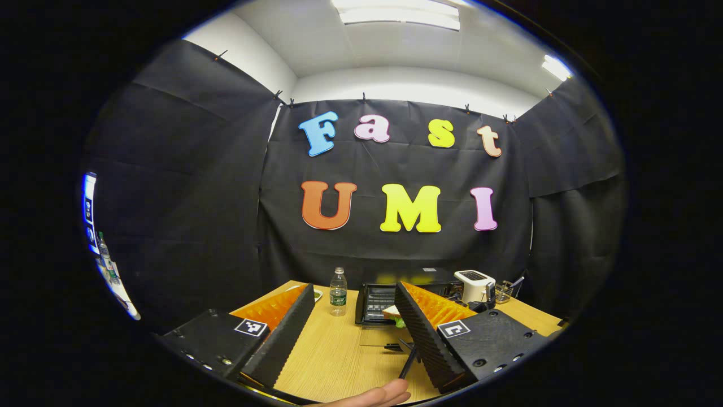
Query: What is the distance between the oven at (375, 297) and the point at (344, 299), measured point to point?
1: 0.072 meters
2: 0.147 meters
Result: 2
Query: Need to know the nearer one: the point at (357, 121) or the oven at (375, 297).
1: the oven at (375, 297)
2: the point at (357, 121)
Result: 1
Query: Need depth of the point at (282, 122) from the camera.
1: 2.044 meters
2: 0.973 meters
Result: 2
